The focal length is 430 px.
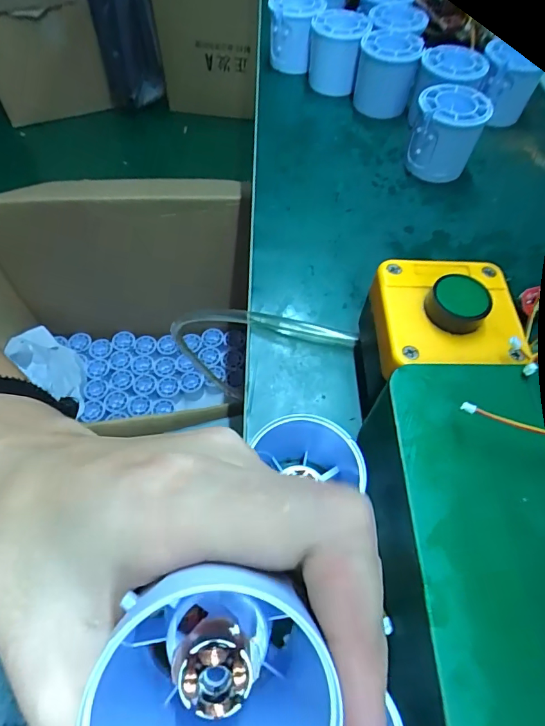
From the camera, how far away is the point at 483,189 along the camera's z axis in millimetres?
358

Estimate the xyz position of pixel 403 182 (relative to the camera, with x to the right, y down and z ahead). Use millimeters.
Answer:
(111, -153, 367)

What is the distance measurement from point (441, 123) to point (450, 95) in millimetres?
36

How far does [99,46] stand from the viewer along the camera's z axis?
1.55 m

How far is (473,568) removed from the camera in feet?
0.49

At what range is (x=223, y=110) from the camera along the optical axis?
6.315 ft

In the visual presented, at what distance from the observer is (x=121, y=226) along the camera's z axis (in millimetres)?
831

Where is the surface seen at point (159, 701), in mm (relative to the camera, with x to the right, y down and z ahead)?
(-31, 92, 117)

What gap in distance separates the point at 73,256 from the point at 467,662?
0.93 m

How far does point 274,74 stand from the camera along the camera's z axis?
0.46 metres

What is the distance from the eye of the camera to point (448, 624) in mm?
141

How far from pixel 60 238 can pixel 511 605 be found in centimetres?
91.7

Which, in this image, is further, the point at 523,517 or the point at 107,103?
the point at 107,103

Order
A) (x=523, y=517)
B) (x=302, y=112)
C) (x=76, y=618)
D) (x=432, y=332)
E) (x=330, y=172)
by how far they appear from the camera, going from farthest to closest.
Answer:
(x=302, y=112)
(x=330, y=172)
(x=432, y=332)
(x=523, y=517)
(x=76, y=618)

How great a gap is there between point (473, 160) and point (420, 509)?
0.34 metres

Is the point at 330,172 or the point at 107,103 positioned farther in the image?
the point at 107,103

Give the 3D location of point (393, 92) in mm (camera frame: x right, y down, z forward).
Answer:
(112, -251, 402)

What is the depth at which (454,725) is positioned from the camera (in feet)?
0.42

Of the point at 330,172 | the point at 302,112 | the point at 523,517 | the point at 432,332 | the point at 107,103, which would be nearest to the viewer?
the point at 523,517

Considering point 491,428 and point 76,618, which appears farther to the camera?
point 491,428

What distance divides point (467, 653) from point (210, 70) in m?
2.06

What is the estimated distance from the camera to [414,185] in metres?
0.37

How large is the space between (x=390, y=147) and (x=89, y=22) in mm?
1636
